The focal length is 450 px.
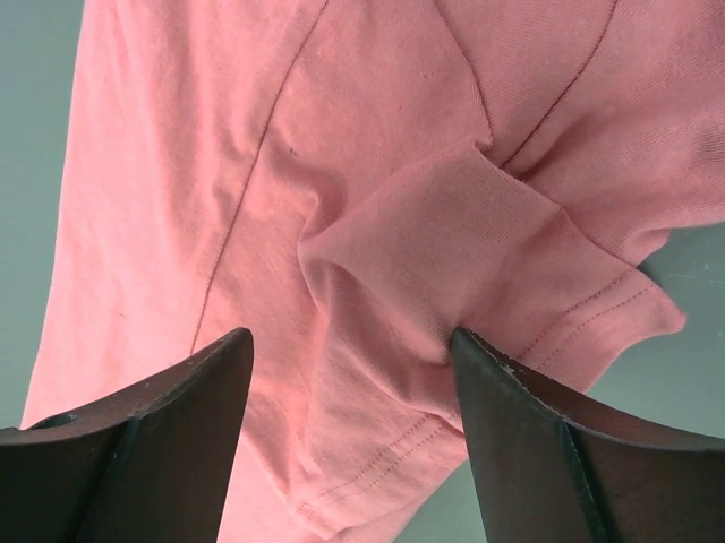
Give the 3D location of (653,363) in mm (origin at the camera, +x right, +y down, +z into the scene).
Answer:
(89, 27, 135)

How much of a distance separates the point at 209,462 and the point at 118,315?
163mm

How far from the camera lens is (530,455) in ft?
0.27

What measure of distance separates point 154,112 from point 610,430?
186mm

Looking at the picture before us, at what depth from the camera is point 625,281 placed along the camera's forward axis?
0.12m

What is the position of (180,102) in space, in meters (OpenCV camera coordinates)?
(-0.071, -0.068, 0.173)

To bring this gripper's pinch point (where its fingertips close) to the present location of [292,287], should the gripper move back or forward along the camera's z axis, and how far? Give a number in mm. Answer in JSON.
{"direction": "forward", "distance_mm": 28}

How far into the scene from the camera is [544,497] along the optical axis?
77 millimetres

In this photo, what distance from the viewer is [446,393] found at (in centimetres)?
15.0

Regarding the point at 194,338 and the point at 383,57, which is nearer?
the point at 383,57

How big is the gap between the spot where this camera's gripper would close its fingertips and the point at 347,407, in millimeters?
30

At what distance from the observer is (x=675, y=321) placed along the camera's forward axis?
12.2 cm

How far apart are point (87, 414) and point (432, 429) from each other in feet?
0.36

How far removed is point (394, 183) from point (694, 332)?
9.8cm

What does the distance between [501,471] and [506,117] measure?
9.3 cm

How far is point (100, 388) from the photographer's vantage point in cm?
26.9

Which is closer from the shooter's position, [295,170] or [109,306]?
[295,170]

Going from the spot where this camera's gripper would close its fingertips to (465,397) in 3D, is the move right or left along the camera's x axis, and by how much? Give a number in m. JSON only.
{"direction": "right", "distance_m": 0.034}

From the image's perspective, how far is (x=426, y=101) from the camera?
0.440 feet

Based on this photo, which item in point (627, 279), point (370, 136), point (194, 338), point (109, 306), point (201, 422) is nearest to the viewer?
point (201, 422)

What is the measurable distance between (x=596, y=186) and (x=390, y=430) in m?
0.10

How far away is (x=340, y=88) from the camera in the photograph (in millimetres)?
145

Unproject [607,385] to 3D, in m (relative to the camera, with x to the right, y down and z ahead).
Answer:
(0.080, 0.036, 0.143)

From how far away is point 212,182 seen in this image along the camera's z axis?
0.17 metres

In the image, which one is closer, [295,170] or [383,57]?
[383,57]

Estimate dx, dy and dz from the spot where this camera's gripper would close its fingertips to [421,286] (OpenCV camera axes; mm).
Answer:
(22, -17, -10)

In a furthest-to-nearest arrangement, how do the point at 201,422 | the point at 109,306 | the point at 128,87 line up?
the point at 109,306, the point at 128,87, the point at 201,422
